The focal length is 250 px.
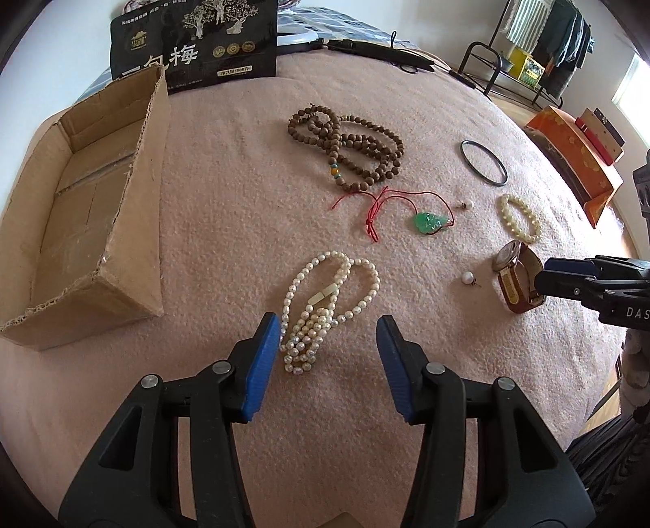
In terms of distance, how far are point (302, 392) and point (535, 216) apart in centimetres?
28.5

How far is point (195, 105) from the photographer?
0.224 meters

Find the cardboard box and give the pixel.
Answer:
[81,203]

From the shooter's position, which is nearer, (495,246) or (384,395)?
(384,395)

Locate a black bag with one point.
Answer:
[195,45]

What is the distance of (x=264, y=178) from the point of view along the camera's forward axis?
0.581 feet

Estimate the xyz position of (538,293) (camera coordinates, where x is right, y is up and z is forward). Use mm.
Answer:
(179, -32, 153)

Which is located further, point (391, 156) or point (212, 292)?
point (391, 156)

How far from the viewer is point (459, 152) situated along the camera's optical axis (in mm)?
232

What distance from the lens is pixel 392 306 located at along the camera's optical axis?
5.66 inches

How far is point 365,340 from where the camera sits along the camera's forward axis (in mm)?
132

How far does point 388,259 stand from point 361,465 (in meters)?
0.128

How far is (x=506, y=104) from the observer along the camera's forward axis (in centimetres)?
132.4

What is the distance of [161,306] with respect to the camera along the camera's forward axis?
118mm

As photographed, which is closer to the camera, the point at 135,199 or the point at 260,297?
the point at 135,199

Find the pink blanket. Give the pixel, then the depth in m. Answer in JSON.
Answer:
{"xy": [228, 195], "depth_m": 0.166}

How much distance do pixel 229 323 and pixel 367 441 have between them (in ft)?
0.329

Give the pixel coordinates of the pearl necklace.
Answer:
(325, 305)

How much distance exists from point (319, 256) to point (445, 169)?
15.6 centimetres

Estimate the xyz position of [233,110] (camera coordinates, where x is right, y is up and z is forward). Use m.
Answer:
(-0.098, 0.154, 0.220)

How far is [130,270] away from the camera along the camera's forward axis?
0.289 ft
